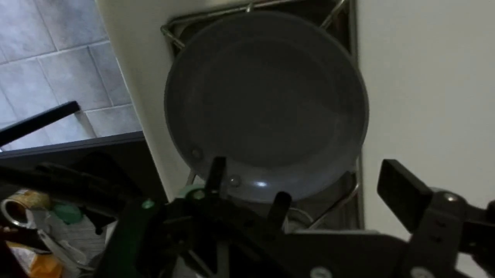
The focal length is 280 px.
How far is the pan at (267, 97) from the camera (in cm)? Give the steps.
Real span ≈ 20.3 cm
Edges: (165, 115), (367, 98)
Span in the image = √((367 − 165)² + (115 − 98)²) = 203 px
Depth = focal length × real span ÷ span in the image = 280 × 20.3 ÷ 203 = 28.0 cm
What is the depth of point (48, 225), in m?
0.752
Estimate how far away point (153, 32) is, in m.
0.339
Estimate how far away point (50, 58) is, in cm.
136.5
